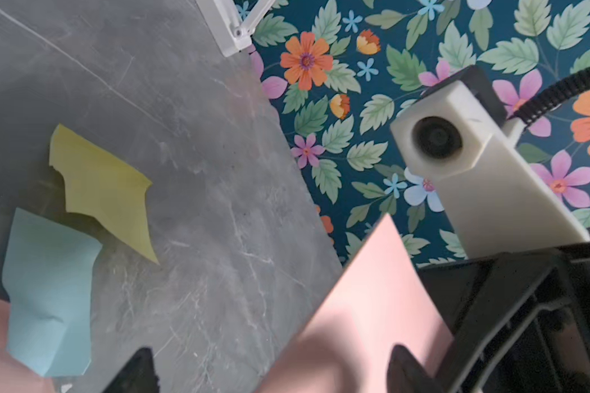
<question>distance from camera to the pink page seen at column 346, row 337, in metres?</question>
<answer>The range from the camera to the pink page seen at column 346, row 337 is 0.096 metres.</answer>
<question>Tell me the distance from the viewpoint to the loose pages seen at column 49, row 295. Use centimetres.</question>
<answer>The loose pages seen at column 49, row 295 appears at a camera distance of 19.7 centimetres.</answer>
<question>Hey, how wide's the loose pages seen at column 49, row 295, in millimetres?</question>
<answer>The true width of the loose pages seen at column 49, row 295 is 43 millimetres.</answer>
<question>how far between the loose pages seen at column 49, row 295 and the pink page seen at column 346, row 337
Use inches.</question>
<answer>Measured in 3D, the distance from the loose pages seen at column 49, row 295 to the pink page seen at column 346, row 337 is 6.8 inches.</answer>
